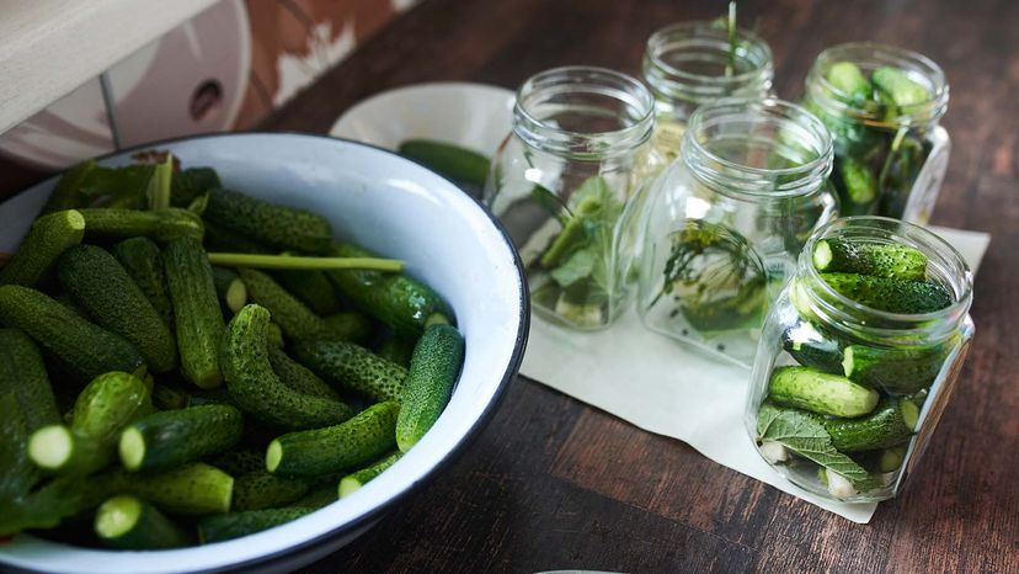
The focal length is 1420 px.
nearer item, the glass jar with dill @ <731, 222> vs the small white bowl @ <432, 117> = the glass jar with dill
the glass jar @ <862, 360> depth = 0.689 m
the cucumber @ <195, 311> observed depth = 0.721 m
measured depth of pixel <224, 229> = 0.802 m
